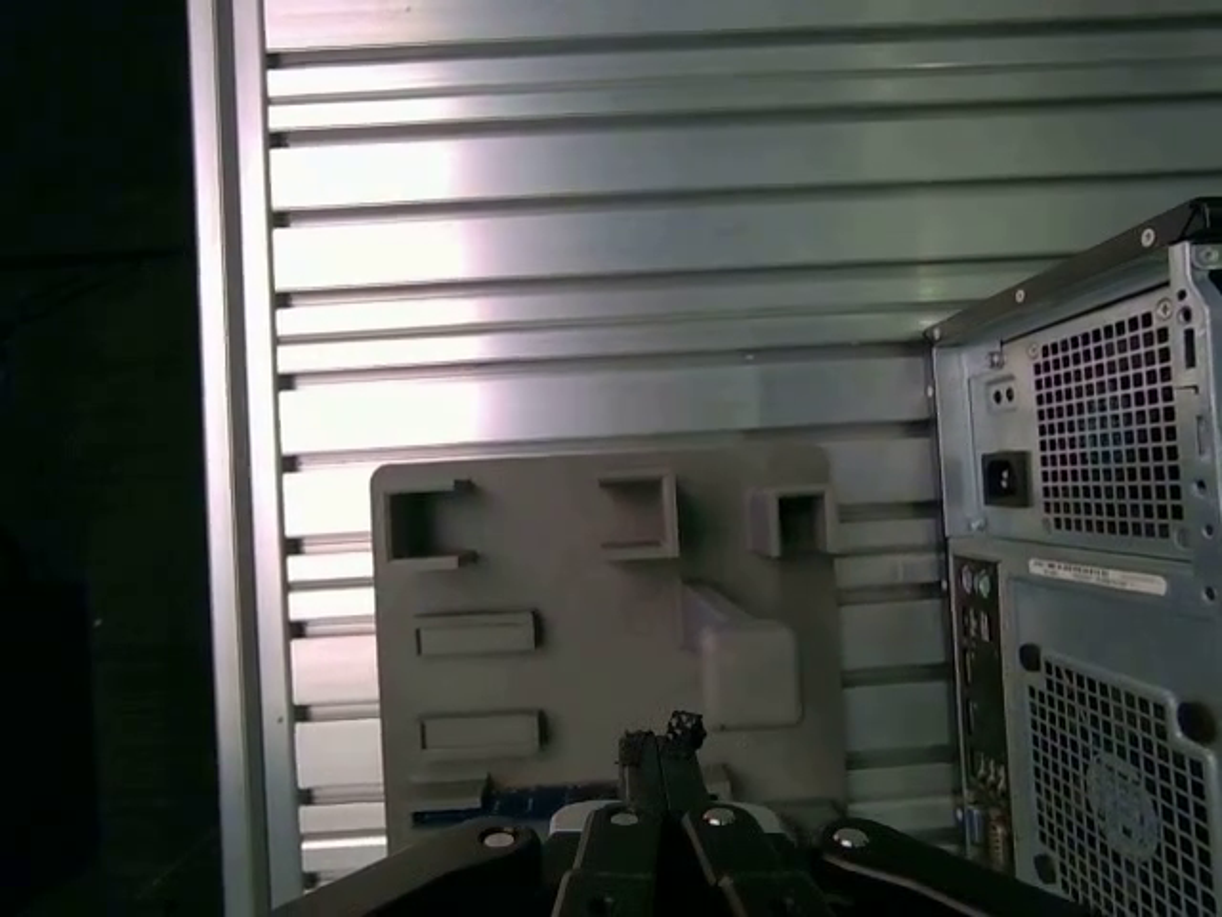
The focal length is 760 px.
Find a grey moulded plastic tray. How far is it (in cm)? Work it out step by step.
Location: (571, 575)
Edges: (378, 658), (841, 632)
Span in the image = sqrt((841 - 378)^2 + (658 - 632)^2) = 464 px
Physical span: about 21.9 cm
Depth = focal length * physical span / span in the image = 760 * 21.9 / 464 = 35.9 cm
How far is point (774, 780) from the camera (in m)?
0.35
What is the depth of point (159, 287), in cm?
117.8
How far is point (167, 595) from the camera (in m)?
1.17
